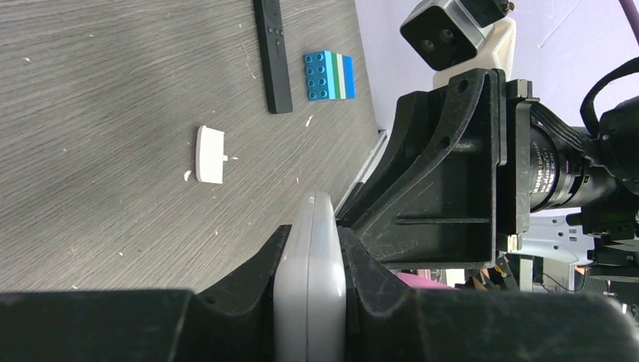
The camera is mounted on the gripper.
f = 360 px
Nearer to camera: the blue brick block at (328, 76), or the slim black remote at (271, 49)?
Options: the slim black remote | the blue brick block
the slim black remote
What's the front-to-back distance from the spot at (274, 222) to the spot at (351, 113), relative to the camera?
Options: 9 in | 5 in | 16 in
9 in
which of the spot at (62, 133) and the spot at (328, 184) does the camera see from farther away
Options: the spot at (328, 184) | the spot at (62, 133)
the spot at (328, 184)
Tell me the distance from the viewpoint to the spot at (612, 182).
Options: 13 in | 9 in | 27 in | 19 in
9 in
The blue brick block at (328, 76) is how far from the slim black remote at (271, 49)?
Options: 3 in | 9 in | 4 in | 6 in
4 in
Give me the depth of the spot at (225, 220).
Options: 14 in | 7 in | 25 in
14 in
